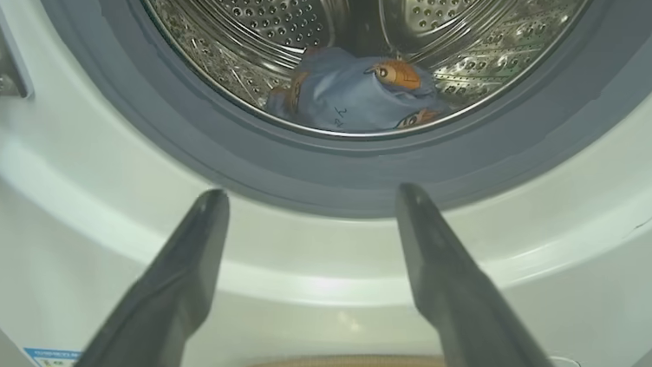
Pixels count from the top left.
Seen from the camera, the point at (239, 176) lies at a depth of 26.2 centimeters.
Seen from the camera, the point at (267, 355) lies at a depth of 38.3 centimeters.
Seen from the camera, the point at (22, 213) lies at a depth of 25.7 centimeters.
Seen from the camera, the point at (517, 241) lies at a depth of 30.6 centimeters.
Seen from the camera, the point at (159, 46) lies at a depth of 25.1 centimeters.
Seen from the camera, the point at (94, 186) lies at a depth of 26.3 centimeters.
